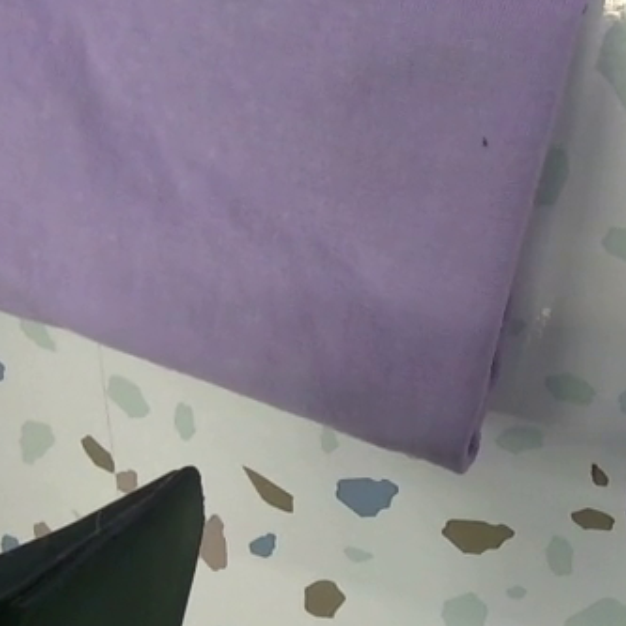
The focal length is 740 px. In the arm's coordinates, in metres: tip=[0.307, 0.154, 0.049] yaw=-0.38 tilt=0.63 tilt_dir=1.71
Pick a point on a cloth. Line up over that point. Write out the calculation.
Cloth: pixel (241, 160)
Spot straight below the gripper: (453, 440)
Offset right in the image ~ -0.053 m
Offset up in the image ~ 0.062 m
Image right, in the arm's axes = (cos(yaw), sin(yaw)) = (cos(-0.38), sin(-0.38)) = (0.929, -0.371)
Image up, in the arm's axes = (-sin(yaw), cos(yaw)) = (0.371, 0.929)
Move = offset right * image right + offset up * image up = -0.053 * (0.929, -0.371) + 0.062 * (0.371, 0.929) = (-0.026, 0.077) m
Goal = tip + move = (0.307, 0.154) + (-0.026, 0.077) = (0.281, 0.231) m
Length of the move = sqrt((-0.026)**2 + 0.077**2) = 0.081 m
Lined up already (within 0.02 m)? 0.081 >= 0.02, so no
